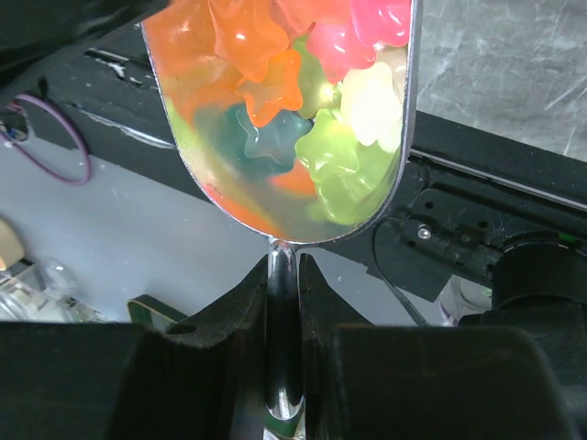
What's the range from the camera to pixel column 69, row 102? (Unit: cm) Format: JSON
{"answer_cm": 39.0}

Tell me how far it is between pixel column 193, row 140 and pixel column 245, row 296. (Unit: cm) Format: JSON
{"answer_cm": 4.3}

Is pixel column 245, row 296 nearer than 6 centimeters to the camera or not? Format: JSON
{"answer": false}

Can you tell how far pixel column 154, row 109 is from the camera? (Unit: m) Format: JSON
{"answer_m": 0.346}

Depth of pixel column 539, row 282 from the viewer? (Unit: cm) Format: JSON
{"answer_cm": 21.4}

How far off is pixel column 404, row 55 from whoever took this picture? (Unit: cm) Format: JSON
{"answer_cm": 6.9}

